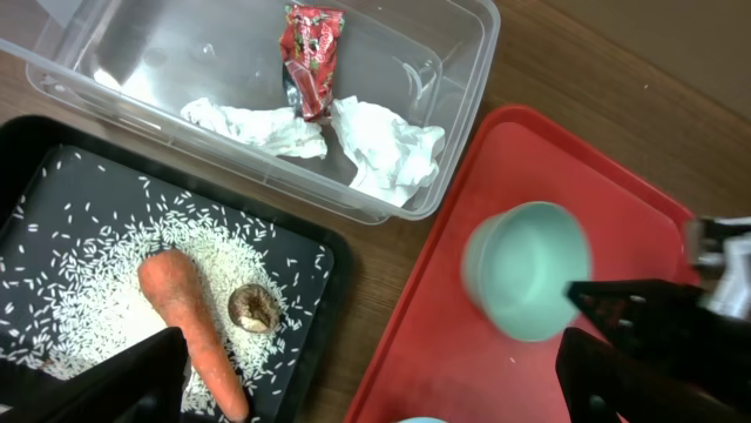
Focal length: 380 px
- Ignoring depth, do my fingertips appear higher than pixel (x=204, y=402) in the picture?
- Yes.
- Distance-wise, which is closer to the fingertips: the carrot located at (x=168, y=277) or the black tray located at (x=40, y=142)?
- The carrot.
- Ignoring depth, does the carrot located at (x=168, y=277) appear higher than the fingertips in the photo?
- Yes.
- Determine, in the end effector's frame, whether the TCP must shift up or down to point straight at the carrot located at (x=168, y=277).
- Down.
